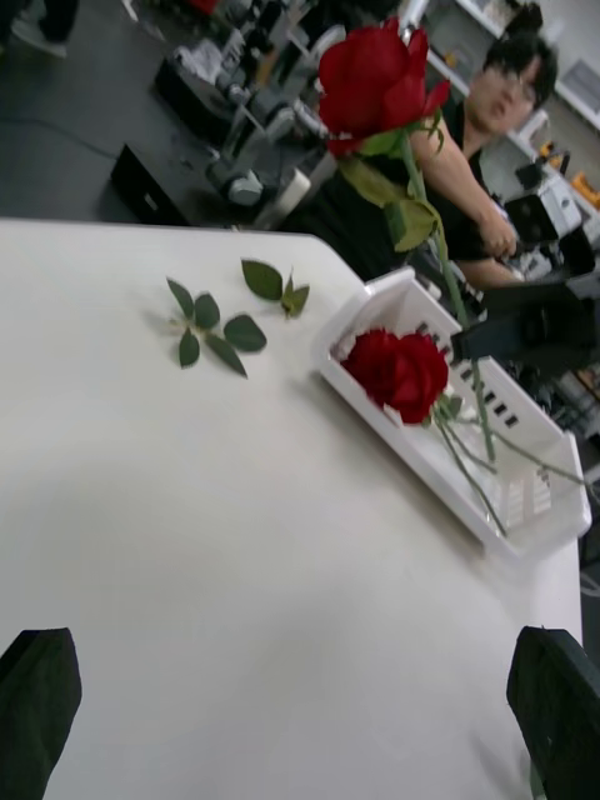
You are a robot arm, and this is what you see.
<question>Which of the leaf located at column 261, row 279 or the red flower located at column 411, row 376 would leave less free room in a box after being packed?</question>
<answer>the red flower</answer>
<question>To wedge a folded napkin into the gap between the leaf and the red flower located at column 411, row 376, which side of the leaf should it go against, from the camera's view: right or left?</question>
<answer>right</answer>
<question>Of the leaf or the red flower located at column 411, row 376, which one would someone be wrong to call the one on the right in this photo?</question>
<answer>the leaf</answer>
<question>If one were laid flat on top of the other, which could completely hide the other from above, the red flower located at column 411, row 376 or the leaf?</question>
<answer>the red flower</answer>
